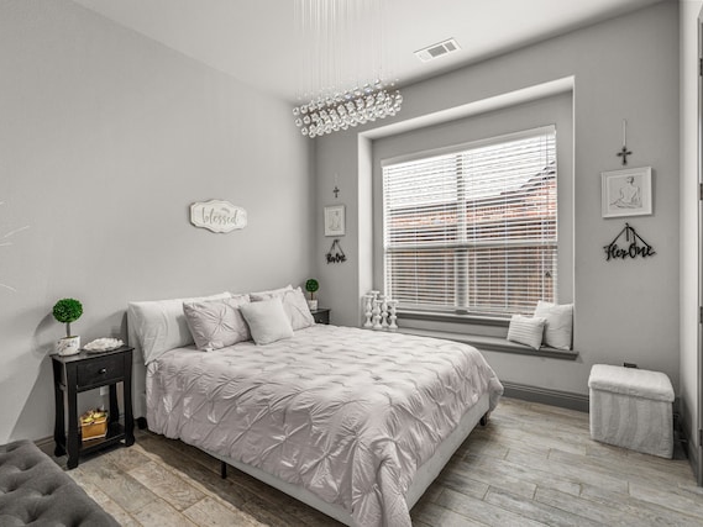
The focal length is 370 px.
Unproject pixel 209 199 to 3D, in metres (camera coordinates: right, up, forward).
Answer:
(-1.40, 0.63, 3.61)

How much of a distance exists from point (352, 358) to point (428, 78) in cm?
305

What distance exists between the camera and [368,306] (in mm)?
4460

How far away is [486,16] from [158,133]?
2876mm

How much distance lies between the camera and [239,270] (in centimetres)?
391

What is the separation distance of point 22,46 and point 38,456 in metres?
2.58

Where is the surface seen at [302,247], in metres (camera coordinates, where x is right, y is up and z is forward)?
(-0.64, 0.20, 4.72)

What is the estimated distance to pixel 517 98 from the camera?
11.8 feet

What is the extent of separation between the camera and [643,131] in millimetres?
2922

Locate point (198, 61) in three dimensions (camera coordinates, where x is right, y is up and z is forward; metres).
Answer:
(-1.46, 1.93, 3.49)

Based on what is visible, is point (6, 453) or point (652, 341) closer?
point (6, 453)

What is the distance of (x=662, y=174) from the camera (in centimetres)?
286

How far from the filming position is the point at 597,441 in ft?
8.74

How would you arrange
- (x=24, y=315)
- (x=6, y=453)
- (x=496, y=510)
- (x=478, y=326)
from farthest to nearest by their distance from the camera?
(x=478, y=326)
(x=24, y=315)
(x=496, y=510)
(x=6, y=453)

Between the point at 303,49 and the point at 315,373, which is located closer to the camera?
the point at 315,373

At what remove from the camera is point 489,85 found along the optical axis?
140 inches

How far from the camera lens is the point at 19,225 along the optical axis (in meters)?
2.40

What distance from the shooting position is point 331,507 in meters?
1.73

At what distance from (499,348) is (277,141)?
3301mm

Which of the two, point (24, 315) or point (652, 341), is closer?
point (24, 315)

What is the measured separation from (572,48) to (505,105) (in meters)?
0.70

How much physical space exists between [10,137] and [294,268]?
2.85 meters

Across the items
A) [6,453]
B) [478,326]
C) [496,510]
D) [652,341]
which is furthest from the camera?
[478,326]
